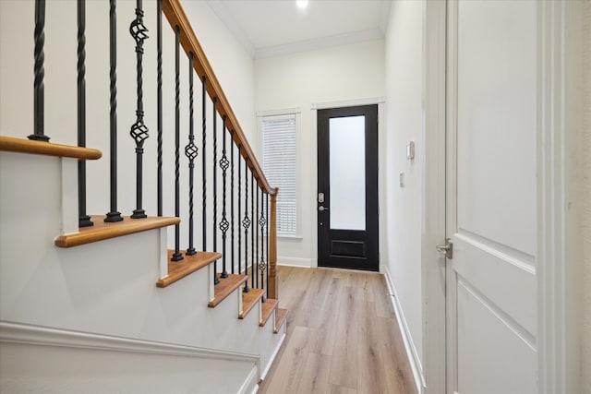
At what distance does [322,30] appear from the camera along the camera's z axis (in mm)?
3240

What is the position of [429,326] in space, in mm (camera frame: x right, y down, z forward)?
(689, 663, 1205)

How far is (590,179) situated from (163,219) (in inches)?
41.4

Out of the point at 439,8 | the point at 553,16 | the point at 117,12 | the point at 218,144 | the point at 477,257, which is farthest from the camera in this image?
the point at 218,144

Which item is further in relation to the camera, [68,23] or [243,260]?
[243,260]

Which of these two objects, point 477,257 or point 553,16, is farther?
point 477,257

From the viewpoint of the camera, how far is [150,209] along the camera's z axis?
6.26 ft

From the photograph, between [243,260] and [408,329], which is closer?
[408,329]

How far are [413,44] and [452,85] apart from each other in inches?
25.8

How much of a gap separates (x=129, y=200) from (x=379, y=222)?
288 centimetres

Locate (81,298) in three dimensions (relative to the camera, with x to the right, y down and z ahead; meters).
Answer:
(-0.49, 0.23, 0.54)

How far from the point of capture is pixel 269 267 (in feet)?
6.85

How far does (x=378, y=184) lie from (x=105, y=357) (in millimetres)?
3184

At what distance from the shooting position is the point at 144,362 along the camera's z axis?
2.39 ft

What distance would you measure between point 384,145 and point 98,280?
3282mm

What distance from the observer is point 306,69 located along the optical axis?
3.53 meters

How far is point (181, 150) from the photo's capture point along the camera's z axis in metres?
2.26

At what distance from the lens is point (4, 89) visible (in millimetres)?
1073

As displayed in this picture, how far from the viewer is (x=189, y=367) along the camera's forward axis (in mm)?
935

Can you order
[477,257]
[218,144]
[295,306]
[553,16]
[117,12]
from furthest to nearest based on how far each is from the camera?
[218,144] > [295,306] > [117,12] > [477,257] > [553,16]

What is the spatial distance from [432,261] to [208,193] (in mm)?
2242

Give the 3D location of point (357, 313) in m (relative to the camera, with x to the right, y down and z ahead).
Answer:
(0.61, 1.13, 2.29)

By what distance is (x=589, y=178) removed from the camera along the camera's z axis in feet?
1.46
